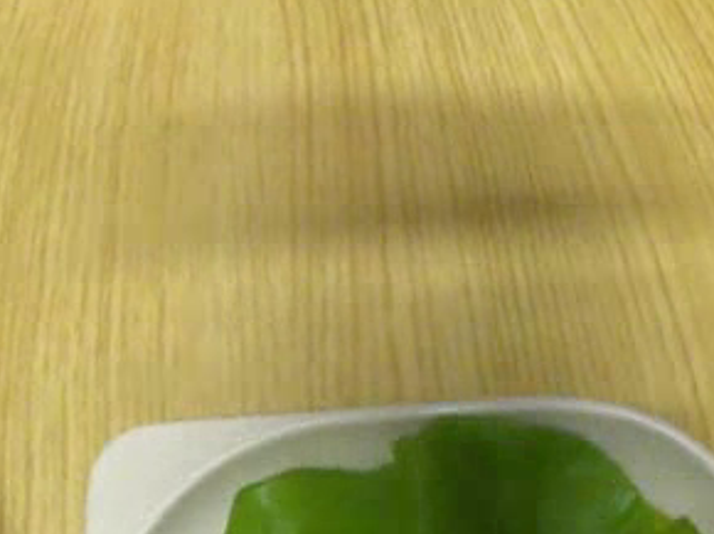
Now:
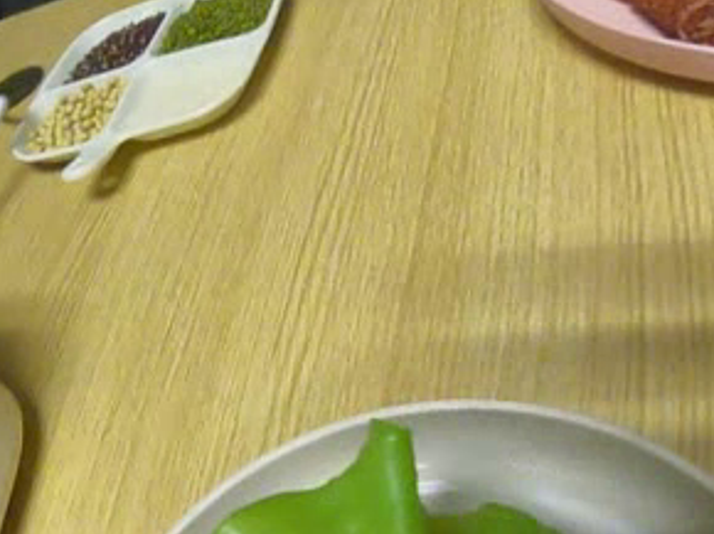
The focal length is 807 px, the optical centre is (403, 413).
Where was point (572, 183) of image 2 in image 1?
out of view
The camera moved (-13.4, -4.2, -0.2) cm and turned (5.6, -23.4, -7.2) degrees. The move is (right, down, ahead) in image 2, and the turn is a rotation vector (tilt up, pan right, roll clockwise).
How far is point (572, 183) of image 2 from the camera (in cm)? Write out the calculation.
Same point in image 1: out of view, so can't triangulate
Depth ≈ 28.8 cm
